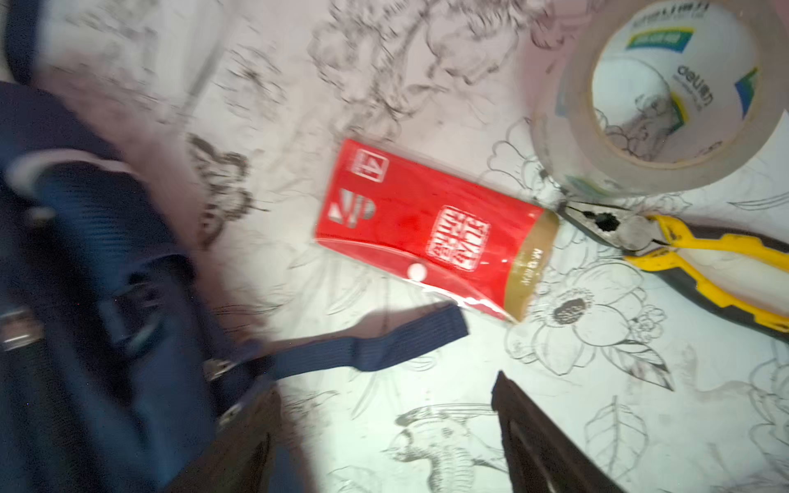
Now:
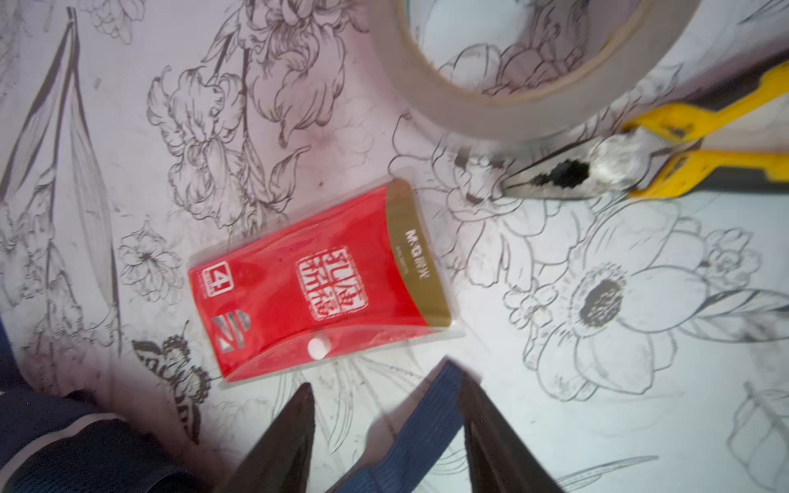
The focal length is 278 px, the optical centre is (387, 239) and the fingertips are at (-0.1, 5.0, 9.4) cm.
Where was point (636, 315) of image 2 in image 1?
[584, 329]
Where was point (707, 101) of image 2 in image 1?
[694, 229]
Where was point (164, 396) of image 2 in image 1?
[195, 196]
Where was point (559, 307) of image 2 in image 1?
[545, 299]
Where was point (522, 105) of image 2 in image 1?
[626, 162]
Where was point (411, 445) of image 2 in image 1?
[401, 340]
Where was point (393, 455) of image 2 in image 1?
[384, 340]
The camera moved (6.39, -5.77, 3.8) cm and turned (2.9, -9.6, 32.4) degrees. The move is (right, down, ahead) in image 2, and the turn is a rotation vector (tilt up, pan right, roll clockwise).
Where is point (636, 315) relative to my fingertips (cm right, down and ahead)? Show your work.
In image 1: (584, 329)
Lens distortion: small
Corrected for the turn = (584, 329) rotated by (-2.9, 9.6, -32.4) degrees = (691, 204)
Disparity in y = 204 − 315 = -111 px
Pixels from centre = 204 − 239 = -35 px
Depth = (focal length × move down − pixels from centre × move ahead) ÷ disparity = (278 × (-5.77) − (-35) × 3.8) ÷ (-111) = (-1604.06 − (-133)) ÷ (-111) = -1471.06 ÷ (-111) = 13.3 cm
Right of the camera ≈ 12.0 cm
Down from the camera ≈ 3.4 cm
From the fingertips = (right, down, depth) − fingertips = (12.0, 3.4, 13.3) − (-0.1, 5.0, 9.4) = (12.1, -1.6, 3.9) cm
Between the fingers? no
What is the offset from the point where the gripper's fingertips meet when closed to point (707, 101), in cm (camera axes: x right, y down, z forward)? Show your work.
In image 1: (694, 229)
Lens distortion: small, but non-square pixels can throw off triangulation
Depth ≈ 10.2 cm
Right of the camera ≈ 11.8 cm
Down from the camera ≈ -4.8 cm
From the fingertips = (right, down, depth) − fingertips = (11.8, -4.8, 10.2) − (-0.1, 5.0, 9.4) = (11.9, -9.8, 0.8) cm
Between the fingers? no
